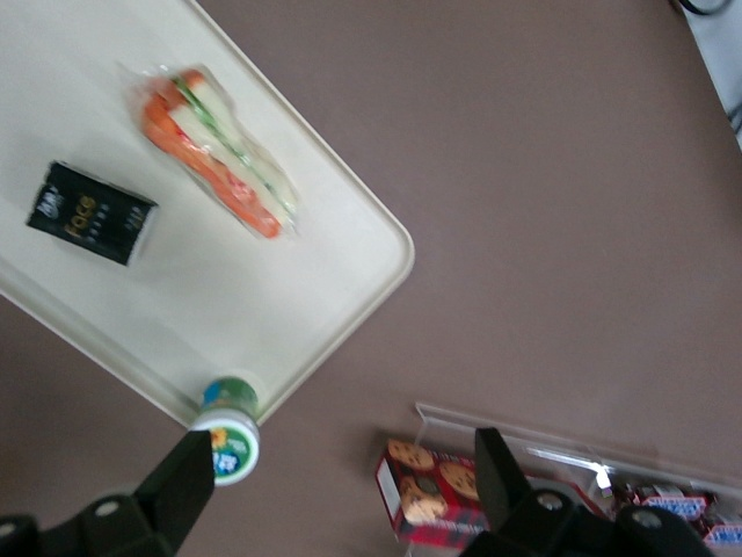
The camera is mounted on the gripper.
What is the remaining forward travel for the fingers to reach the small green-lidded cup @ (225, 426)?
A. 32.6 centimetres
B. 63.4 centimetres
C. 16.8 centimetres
C. 16.8 centimetres

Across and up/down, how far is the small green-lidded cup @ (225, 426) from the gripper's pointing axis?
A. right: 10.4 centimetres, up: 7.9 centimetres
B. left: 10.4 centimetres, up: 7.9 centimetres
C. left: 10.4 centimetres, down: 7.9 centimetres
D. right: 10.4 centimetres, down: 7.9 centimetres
C. left: 10.4 centimetres, down: 7.9 centimetres

